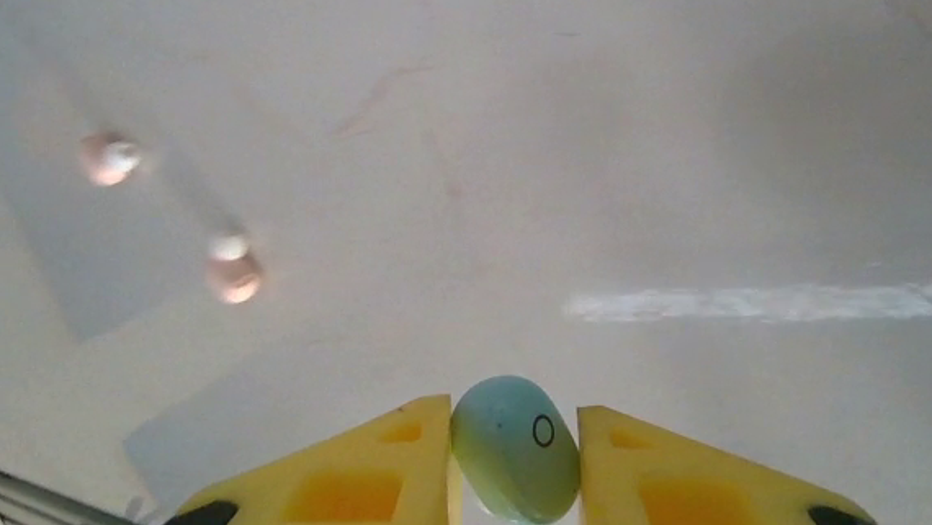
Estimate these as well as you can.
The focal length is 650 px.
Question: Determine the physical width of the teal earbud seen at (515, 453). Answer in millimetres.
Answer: 14 millimetres.

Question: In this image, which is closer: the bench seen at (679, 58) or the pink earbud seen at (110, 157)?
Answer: The bench.

